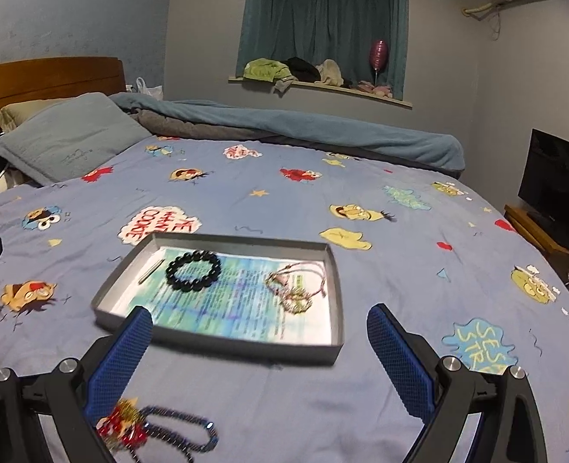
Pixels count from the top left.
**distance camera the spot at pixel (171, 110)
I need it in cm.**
116.5 centimetres

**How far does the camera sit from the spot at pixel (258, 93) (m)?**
2.117 metres

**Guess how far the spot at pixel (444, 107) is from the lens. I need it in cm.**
193.4 centimetres

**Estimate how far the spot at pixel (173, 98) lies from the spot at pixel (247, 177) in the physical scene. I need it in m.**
2.013 metres

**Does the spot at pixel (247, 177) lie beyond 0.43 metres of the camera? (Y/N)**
Y

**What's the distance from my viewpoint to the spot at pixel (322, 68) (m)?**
2.197 metres

